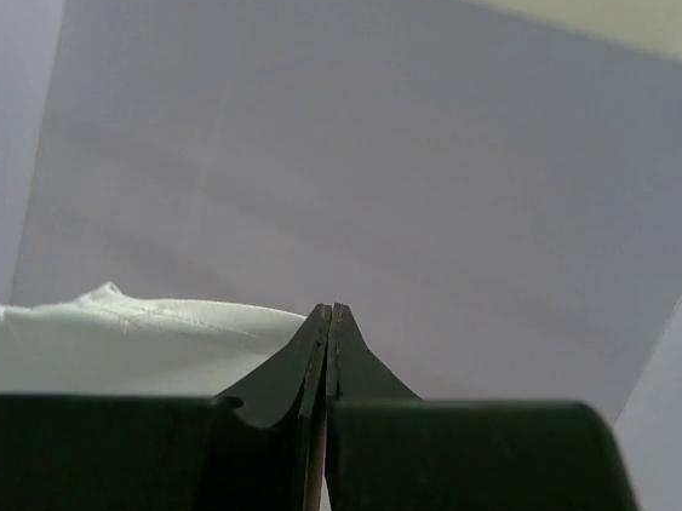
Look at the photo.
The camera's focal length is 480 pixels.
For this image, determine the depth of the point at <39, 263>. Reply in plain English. By my estimate, the point at <39, 263> is 103.5 cm from the camera.
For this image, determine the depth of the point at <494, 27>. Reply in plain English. By my estimate, the point at <494, 27> is 72.0 cm from the camera.
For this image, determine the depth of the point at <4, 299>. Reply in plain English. By my estimate, the point at <4, 299> is 105.7 cm from the camera.
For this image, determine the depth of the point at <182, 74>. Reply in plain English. By my estimate, the point at <182, 74> is 87.6 cm from the camera.
